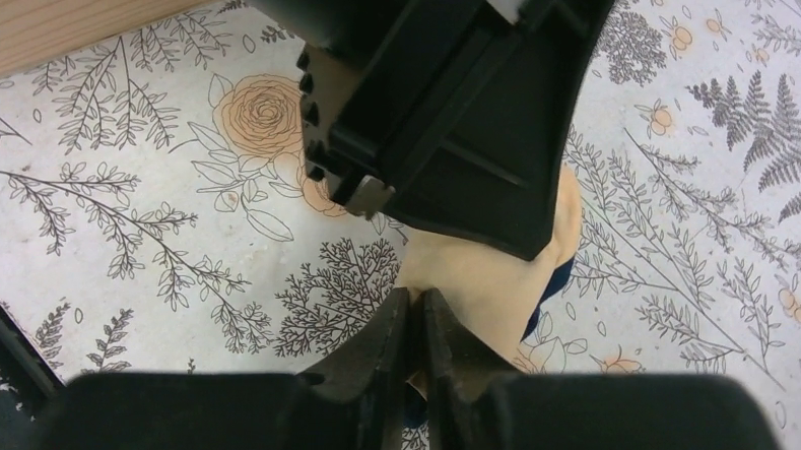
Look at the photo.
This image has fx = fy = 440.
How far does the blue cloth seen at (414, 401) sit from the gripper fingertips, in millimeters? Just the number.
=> 38
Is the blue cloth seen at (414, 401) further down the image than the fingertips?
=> yes
